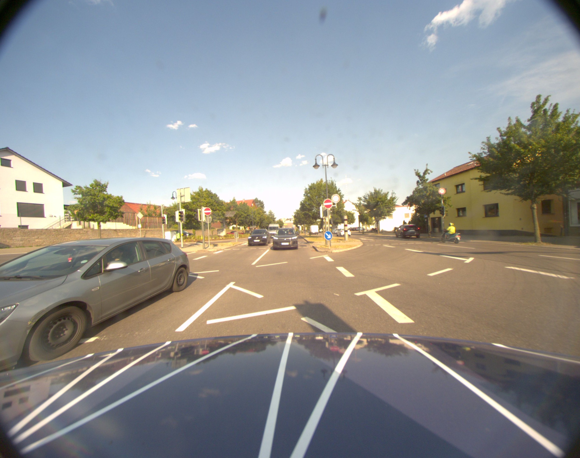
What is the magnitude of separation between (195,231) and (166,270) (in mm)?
47858

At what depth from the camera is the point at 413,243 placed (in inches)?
702

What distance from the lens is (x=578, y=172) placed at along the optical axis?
11495mm

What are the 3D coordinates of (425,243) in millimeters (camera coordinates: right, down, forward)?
(11915, 1063, 18040)

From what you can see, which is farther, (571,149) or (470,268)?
(571,149)

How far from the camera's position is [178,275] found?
17.3ft

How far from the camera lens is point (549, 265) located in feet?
25.1

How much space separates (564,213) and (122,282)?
2538 cm

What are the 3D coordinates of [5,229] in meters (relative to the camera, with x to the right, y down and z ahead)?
(-30.66, -0.17, 21.88)

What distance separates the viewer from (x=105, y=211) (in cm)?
2014

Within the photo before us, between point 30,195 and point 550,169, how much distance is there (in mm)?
51277

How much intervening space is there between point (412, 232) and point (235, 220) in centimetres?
3327

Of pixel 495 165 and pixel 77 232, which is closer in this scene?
pixel 495 165

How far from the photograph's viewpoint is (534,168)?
11.9 meters

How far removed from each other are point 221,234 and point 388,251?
29.3 m

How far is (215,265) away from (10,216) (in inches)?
1365

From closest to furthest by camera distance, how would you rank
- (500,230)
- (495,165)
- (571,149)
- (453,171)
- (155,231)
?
(571,149) → (495,165) → (500,230) → (453,171) → (155,231)

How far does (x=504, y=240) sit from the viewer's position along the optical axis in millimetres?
17071

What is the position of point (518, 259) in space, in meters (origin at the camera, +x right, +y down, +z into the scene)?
(10.06, 1.25, 9.02)

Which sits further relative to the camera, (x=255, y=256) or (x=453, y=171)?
(x=453, y=171)

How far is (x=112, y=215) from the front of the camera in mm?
21244

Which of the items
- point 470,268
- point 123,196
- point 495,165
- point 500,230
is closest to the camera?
point 470,268

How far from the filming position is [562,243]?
13075 mm
